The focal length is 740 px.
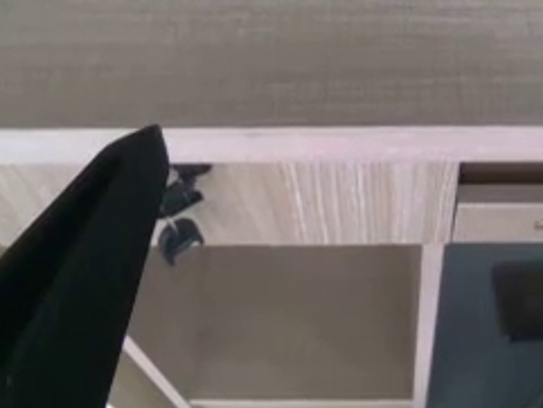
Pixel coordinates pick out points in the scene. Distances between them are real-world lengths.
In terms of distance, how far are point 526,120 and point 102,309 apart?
28.2cm

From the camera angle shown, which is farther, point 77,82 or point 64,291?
point 77,82

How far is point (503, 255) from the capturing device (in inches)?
41.98

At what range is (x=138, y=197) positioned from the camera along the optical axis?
121mm

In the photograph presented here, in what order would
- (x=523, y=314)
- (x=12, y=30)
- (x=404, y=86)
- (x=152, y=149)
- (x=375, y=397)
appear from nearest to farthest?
(x=152, y=149) < (x=404, y=86) < (x=12, y=30) < (x=375, y=397) < (x=523, y=314)

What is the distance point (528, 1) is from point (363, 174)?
133 mm

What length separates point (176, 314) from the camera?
34.44 inches

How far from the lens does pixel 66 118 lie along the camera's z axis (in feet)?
1.222

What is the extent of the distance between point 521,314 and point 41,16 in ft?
2.630

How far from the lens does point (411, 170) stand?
16.20 inches

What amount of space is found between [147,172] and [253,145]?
24.0 centimetres

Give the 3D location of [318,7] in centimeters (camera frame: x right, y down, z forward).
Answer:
(2.7, -10.5, 39.4)

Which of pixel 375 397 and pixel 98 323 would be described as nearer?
pixel 98 323

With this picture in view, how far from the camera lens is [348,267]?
3.188ft

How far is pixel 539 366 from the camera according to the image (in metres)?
0.969

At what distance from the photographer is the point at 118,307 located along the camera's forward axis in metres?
0.112

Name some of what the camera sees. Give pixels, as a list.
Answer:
- black handle [179,204]

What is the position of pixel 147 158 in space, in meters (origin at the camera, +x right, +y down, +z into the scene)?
(-0.020, -0.007, 0.125)
